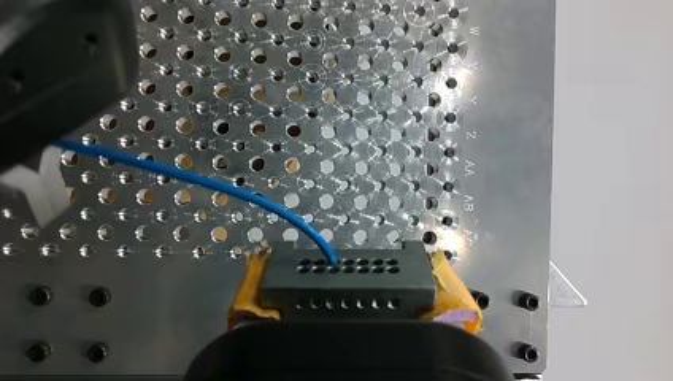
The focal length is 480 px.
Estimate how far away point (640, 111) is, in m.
0.300
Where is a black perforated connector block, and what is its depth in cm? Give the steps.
Location: (376, 286)
Edges: (264, 281), (432, 279)
Span in pixels = sqrt((432 - 264)^2 + (281 - 279)^2) = 168 px
Actual span: about 3.8 cm
Depth = focal length * actual span / span in pixels = 480 * 3.8 / 168 = 10.9 cm
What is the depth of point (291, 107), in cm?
26.9
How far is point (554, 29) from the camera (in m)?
0.283
